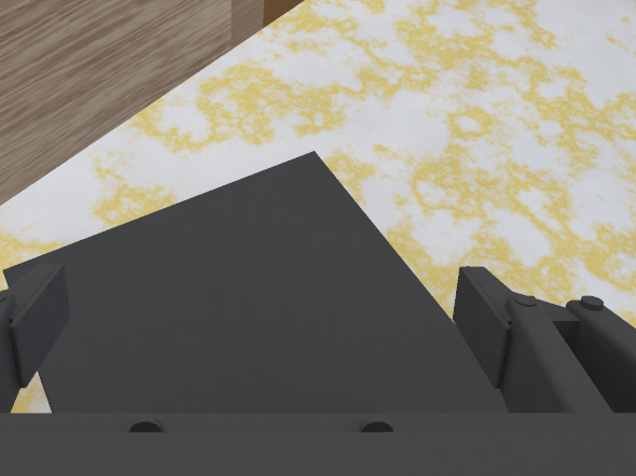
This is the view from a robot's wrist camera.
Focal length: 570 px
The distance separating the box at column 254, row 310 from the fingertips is 3 in.
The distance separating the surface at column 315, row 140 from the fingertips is 8 in.
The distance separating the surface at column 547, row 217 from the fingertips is 9 in.
